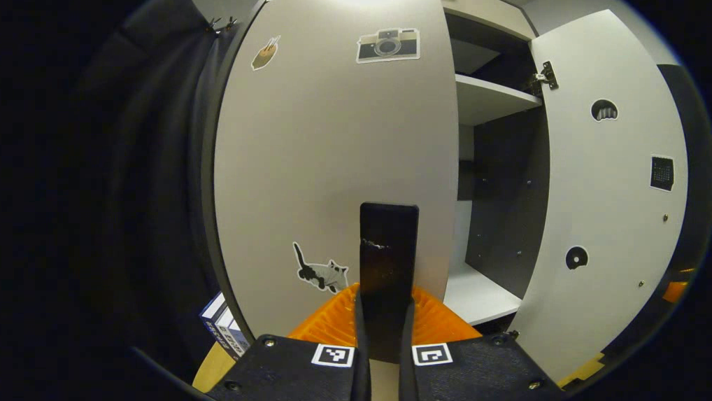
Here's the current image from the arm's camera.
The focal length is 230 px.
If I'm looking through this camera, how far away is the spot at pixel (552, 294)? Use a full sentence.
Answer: The camera is separated from the spot at pixel (552, 294) by 23.3 centimetres.
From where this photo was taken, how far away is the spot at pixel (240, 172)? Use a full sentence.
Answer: The scene depth at the spot at pixel (240, 172) is 20.3 centimetres.
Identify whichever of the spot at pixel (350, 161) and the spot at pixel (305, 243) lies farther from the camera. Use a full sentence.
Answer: When the spot at pixel (350, 161) and the spot at pixel (305, 243) are compared by camera distance, the farther is the spot at pixel (305, 243).
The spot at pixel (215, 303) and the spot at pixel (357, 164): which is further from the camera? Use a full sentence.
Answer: From the camera's viewpoint, the farther of the spot at pixel (215, 303) and the spot at pixel (357, 164) is the spot at pixel (215, 303).
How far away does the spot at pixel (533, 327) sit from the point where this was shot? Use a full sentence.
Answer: From the lens, the spot at pixel (533, 327) is about 25.8 centimetres away.
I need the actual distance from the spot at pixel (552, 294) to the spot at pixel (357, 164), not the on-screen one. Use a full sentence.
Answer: A straight line from the spot at pixel (552, 294) to the spot at pixel (357, 164) would be 39.5 centimetres long.
